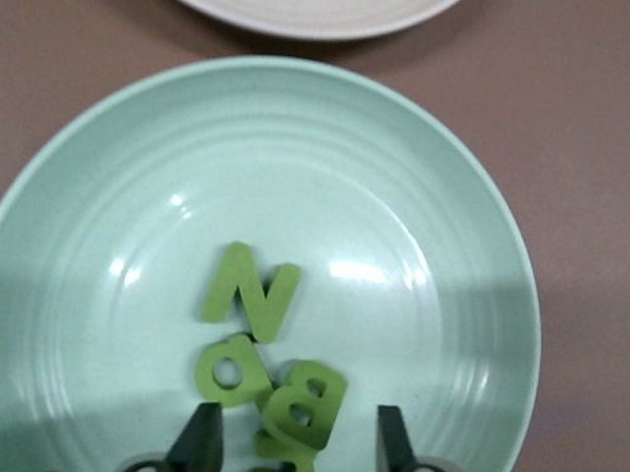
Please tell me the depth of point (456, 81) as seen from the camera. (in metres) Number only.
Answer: 0.218
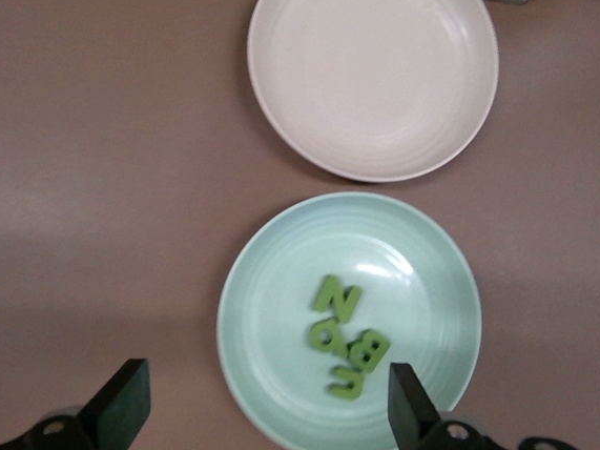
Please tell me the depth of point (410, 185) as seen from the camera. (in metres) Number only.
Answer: 0.338
